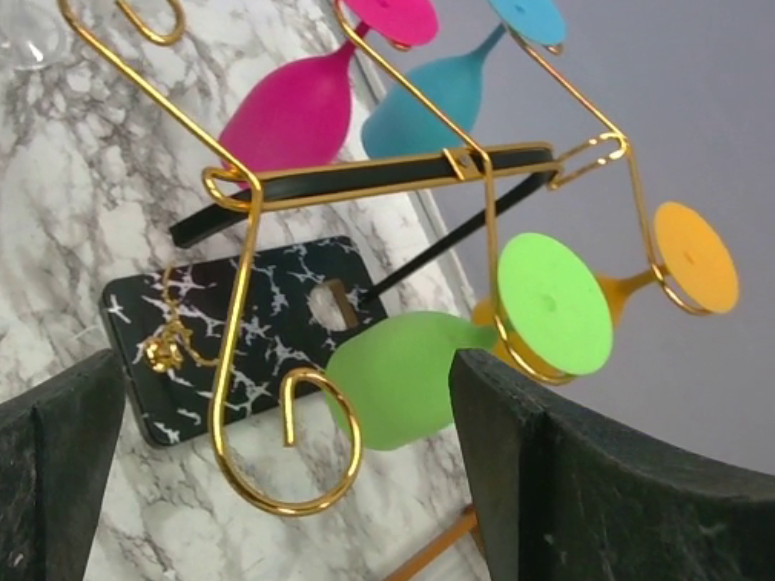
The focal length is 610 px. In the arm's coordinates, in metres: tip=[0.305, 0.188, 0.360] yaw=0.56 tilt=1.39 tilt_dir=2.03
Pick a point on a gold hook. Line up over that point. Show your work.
Gold hook: at (246, 175)
Where the gripper would land: (65, 515)
Error right in the image ≈ 0.011 m
Error up in the image ≈ 0.104 m
Image right, in the arm's axes = (cos(yaw), sin(yaw)) = (cos(0.56), sin(0.56)) = (0.847, 0.531)
Image up, in the arm's axes = (-sin(yaw), cos(yaw)) = (-0.531, 0.847)
Move = error right × image right + error up × image up = 0.011 × (0.847, 0.531) + 0.104 × (-0.531, 0.847) = (-0.046, 0.094) m
Target = tip + move = (0.305, 0.188) + (-0.046, 0.094) = (0.259, 0.282) m
Length of the move = √((-0.046)² + 0.094²) = 0.105 m
Lined up before the move (within 0.02 m)? 0.105 ≥ 0.02, so no
